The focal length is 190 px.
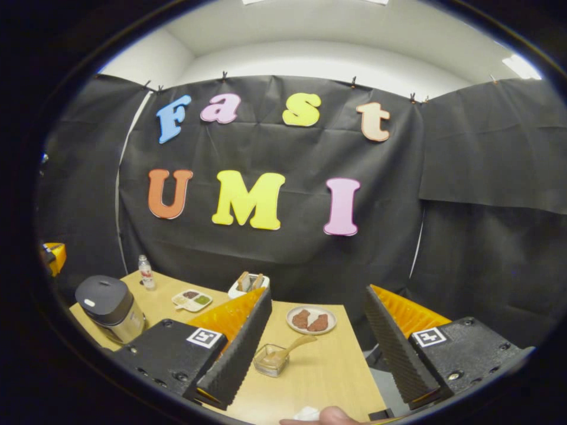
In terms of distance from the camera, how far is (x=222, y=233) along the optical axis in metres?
0.927

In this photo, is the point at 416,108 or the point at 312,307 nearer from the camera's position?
the point at 312,307

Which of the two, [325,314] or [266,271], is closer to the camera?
[325,314]

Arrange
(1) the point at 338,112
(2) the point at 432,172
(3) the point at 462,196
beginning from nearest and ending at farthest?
(3) the point at 462,196 < (2) the point at 432,172 < (1) the point at 338,112

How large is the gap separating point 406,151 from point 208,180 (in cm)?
110.6

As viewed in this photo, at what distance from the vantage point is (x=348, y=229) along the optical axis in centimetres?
88.0

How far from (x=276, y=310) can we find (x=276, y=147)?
2.868ft

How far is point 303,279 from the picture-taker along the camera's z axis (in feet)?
2.930

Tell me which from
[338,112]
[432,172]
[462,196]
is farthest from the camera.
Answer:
[338,112]

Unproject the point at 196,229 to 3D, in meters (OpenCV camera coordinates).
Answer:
(-0.464, 0.096, 0.929)

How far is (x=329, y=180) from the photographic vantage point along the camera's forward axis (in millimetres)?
893

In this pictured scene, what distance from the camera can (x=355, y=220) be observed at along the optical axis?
87.6 cm

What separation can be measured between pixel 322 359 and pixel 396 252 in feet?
2.344

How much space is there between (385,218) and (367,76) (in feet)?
3.653

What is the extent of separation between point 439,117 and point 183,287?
5.788ft

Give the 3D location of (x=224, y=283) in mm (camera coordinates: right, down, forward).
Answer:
(-330, 421, 918)

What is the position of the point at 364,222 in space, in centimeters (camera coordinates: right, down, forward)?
(40.1, 5.8, 88.2)

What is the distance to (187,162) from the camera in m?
0.926

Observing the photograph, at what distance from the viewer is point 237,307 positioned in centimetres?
11.4

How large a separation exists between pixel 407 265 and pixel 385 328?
100.3cm

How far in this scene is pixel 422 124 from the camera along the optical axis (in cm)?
85.2

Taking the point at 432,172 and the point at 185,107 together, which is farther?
the point at 185,107

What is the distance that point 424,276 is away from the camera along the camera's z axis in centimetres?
72.2
